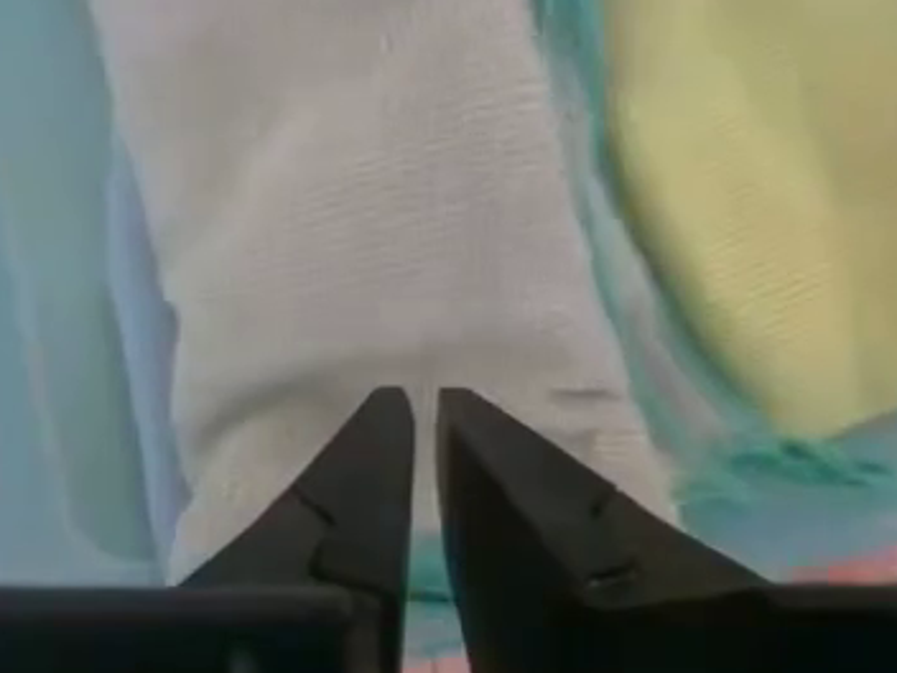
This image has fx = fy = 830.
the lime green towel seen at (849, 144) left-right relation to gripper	Right
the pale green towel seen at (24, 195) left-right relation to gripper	Left
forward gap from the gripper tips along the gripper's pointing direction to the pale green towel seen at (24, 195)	8.8 cm
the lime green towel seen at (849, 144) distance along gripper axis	9.0 cm
